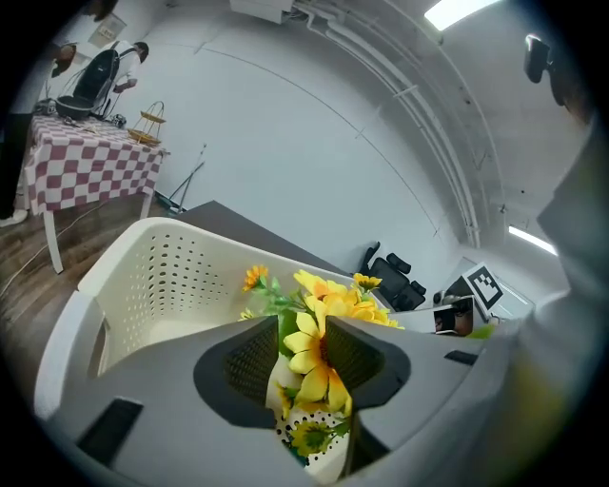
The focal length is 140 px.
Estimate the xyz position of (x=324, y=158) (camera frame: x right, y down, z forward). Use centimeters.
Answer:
(22.7, -96.9, 148.6)

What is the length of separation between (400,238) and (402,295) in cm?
104.0

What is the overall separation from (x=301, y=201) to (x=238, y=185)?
0.739m

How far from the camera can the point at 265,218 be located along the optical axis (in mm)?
1658

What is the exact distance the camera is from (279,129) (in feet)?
4.269

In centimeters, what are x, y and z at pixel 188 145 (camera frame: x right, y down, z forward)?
(-130.3, -111.7, 117.4)

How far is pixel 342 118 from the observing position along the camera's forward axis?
1.325 meters

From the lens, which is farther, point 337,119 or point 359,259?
point 359,259

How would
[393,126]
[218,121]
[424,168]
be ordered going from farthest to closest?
[424,168], [393,126], [218,121]

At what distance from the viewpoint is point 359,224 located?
185.6 centimetres

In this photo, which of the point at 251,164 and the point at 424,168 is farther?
the point at 424,168

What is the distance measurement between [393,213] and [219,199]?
231.4 cm

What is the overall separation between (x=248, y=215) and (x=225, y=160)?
2.245 ft

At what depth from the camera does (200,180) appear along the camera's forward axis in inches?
53.58

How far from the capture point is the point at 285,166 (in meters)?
1.470

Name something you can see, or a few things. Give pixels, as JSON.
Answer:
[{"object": "basket wall", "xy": [161, 276]}]

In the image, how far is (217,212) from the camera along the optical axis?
0.492 meters

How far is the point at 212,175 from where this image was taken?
1370 millimetres
